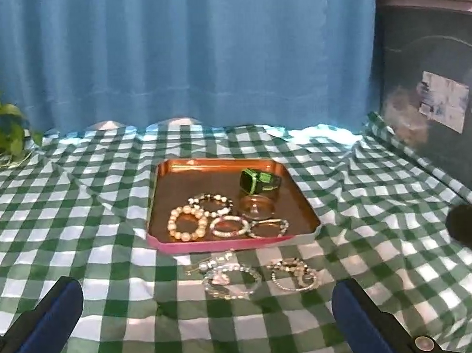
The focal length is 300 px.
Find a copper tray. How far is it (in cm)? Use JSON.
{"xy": [182, 180], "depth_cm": 55.6}
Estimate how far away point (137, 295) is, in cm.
32.0
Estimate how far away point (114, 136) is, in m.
0.760
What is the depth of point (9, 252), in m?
0.364
